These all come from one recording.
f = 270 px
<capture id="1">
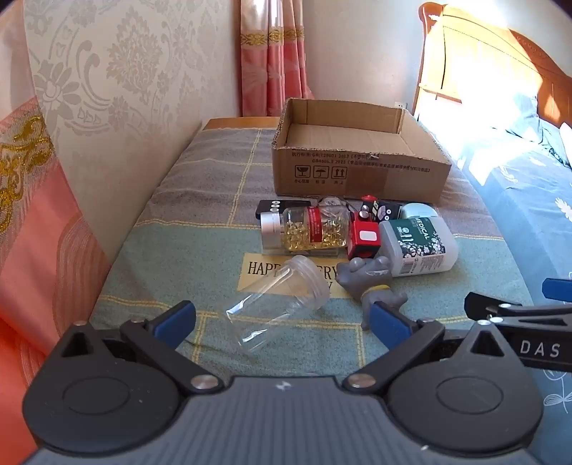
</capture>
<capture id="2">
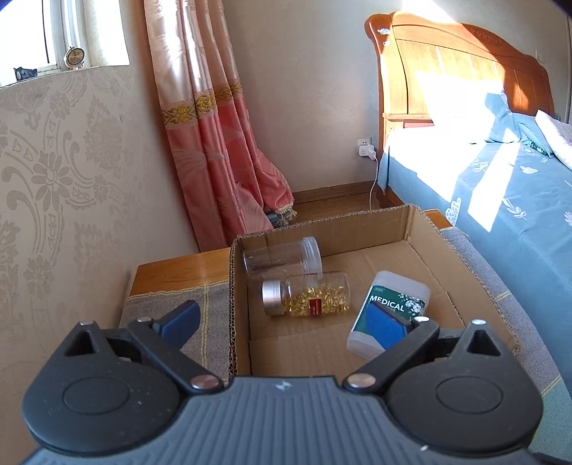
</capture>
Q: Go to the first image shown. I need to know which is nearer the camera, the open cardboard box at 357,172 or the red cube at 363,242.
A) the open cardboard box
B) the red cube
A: B)
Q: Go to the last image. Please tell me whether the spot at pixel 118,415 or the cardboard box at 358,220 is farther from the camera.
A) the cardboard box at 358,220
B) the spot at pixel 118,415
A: A)
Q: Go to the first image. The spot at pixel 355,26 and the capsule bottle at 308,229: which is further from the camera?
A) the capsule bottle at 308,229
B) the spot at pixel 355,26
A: B)
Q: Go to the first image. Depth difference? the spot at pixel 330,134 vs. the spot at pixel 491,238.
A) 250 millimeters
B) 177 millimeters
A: B)
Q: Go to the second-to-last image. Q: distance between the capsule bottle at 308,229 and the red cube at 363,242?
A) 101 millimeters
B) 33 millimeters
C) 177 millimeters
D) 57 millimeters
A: D)
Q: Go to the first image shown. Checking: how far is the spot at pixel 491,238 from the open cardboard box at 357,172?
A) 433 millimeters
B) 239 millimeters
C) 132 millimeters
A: B)
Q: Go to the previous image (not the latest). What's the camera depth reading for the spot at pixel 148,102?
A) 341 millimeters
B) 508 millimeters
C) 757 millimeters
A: A)
